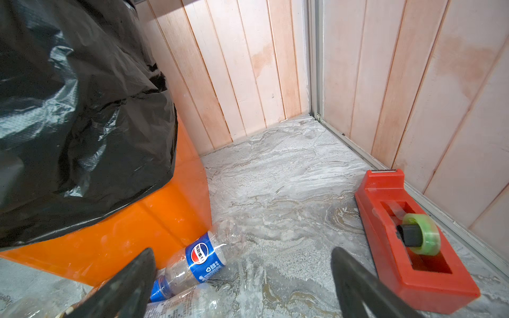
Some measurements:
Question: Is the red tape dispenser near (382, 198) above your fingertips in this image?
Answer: Yes

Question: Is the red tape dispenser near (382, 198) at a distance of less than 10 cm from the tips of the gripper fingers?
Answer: No

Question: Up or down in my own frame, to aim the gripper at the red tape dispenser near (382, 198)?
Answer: Down

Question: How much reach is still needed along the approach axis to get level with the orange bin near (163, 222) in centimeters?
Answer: 13.1 cm

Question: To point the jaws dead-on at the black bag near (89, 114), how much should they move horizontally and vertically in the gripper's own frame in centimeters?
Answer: 13.0 cm left / 4.9 cm up

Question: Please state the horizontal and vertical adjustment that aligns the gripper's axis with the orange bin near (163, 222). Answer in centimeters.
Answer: 11.2 cm left / 11.1 cm down

